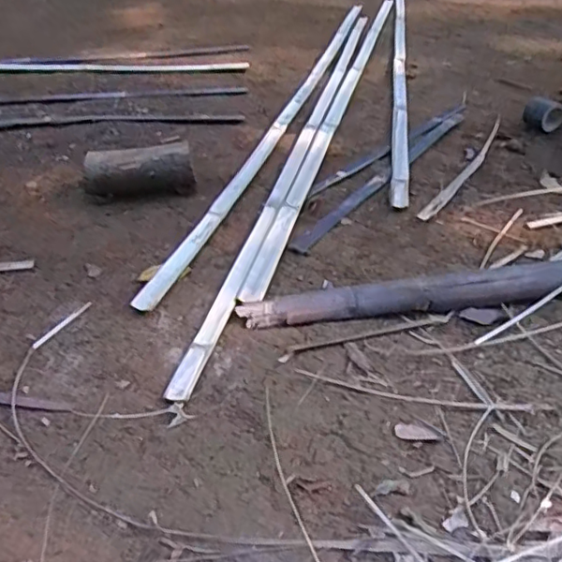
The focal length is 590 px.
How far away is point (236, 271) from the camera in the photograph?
52.26 inches

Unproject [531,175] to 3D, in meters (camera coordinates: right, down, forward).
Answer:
(0.705, -0.296, 1.670)

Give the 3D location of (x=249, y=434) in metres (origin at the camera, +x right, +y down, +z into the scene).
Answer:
(-0.051, 0.249, 0.964)

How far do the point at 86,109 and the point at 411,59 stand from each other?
1.310m

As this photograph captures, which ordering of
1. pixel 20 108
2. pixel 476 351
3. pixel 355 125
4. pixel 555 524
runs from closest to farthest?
pixel 555 524 < pixel 476 351 < pixel 355 125 < pixel 20 108

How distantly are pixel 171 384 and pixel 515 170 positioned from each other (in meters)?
1.178

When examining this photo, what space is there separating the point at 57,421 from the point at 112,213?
27.62 inches

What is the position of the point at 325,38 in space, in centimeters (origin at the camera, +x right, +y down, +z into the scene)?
(20.4, -110.9, 271.9)

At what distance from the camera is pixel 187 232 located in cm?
146.1

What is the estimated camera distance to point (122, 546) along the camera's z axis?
81.9 cm

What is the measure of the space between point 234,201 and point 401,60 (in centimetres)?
125.6

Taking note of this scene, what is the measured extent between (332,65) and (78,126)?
3.467 feet

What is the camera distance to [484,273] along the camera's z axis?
48.11 inches

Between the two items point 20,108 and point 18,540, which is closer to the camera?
point 18,540

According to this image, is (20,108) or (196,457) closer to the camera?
(196,457)

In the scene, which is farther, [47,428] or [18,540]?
[47,428]

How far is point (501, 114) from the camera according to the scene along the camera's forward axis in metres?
1.994

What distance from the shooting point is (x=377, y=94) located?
7.190 feet

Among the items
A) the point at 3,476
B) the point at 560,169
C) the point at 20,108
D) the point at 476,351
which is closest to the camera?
the point at 3,476

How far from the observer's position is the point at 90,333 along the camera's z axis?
119.7 cm

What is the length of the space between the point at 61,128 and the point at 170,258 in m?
0.980

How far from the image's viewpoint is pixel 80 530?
83.6 cm

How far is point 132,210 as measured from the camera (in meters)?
1.585
